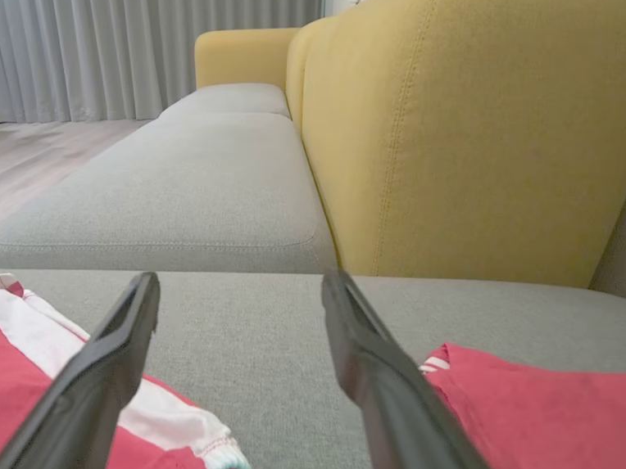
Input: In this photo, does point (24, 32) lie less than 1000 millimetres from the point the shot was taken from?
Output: no
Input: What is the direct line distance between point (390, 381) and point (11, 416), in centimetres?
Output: 20.8 centimetres
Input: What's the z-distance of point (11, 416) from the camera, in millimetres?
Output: 178 millimetres
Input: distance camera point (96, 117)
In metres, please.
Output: 3.502 metres
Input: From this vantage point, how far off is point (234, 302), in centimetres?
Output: 36.1 centimetres
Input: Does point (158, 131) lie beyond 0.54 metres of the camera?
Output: yes
